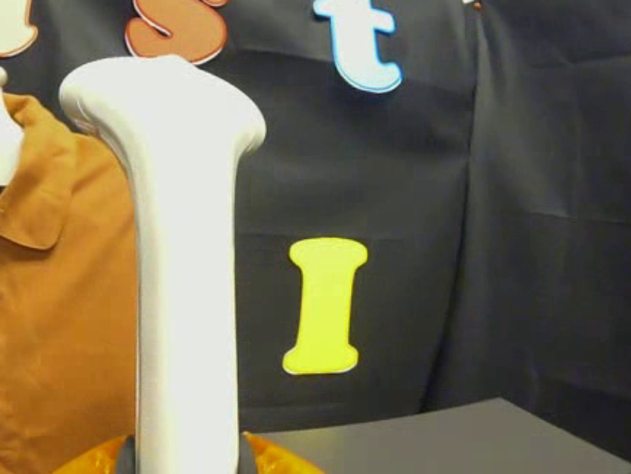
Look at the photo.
Estimate depth: the grey table @ [474, 470]. I need it in inches.
19.0

How much farther from the viewer is pixel [260, 272] than the white garment steamer @ [181, 302]? I need it in inches.
30.8

how far away is pixel [503, 347] from the camera in this shot
I need it in inches.
40.6

Find the real distance, not the image one, between pixel [59, 277] and the grey table @ [474, 470]. I need it in inches.
20.3

Distance, the white garment steamer @ [181, 302] to pixel [66, 35]? I need it in inches.
33.9

